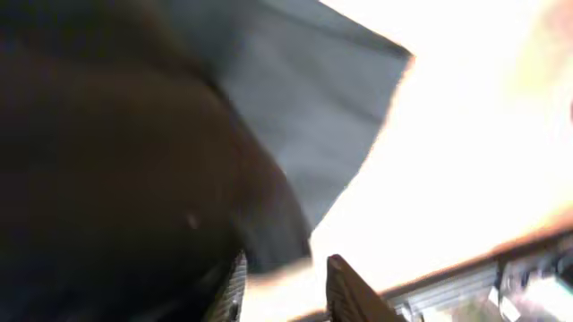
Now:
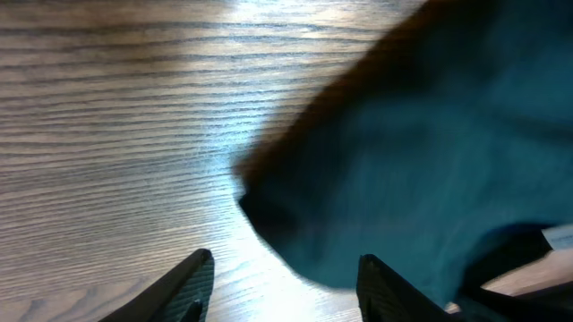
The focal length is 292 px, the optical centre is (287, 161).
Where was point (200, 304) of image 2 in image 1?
on the gripper
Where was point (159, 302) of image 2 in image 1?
on the gripper
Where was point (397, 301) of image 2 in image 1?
on the gripper
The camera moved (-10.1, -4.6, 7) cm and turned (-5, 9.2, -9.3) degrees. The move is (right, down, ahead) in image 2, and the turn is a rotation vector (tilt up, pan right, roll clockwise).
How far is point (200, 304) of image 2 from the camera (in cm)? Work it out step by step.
Match in image 1: it moves with the camera, so can't triangulate
Depth by eye: about 8.5 cm
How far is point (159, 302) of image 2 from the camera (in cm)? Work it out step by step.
Match in image 1: it moves with the camera, so can't triangulate
Depth by eye: about 6.0 cm
